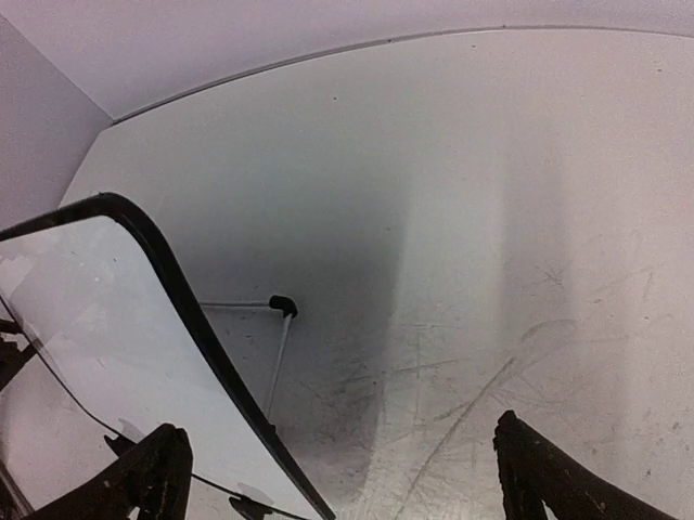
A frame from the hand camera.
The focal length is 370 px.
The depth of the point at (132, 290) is 0.104 m.
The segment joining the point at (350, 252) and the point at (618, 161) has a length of 0.235 m.
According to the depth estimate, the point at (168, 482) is 0.080 m from the camera.
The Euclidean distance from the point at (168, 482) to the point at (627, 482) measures 0.240 m.
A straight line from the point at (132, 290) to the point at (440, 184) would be 0.248 m long.
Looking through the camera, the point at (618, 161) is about 0.234 m away.
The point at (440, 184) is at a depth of 0.291 m.
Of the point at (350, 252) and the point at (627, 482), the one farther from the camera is the point at (350, 252).
